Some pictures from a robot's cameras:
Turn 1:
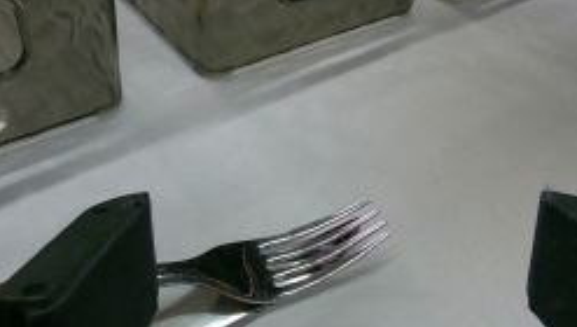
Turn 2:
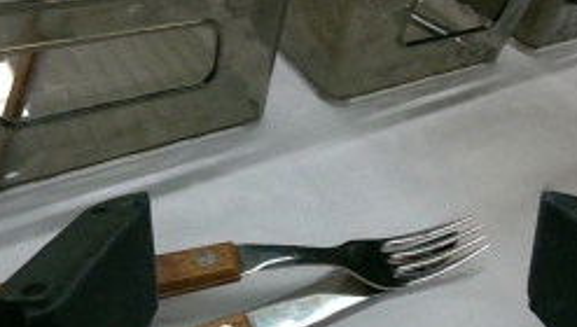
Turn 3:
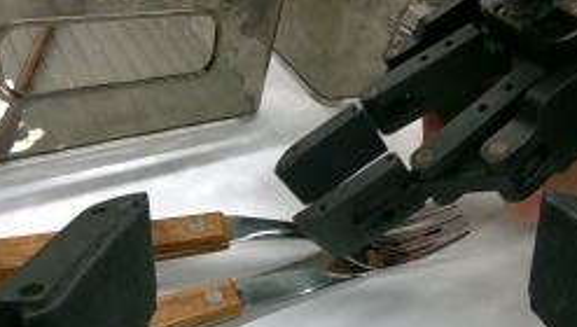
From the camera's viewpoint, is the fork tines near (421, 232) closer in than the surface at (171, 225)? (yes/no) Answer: No
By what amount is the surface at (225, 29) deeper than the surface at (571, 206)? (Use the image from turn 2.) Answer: 12.8 cm
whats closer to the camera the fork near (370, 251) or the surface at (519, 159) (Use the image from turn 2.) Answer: The fork near (370, 251)
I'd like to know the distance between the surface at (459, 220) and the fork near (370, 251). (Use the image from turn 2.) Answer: 5.6 cm
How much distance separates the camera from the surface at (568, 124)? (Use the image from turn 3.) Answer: 13.8 cm
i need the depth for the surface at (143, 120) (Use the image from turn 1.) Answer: 21.0 cm
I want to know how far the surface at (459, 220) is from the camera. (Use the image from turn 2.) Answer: 22.9 cm
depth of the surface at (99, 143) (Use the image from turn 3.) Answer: 22.2 cm
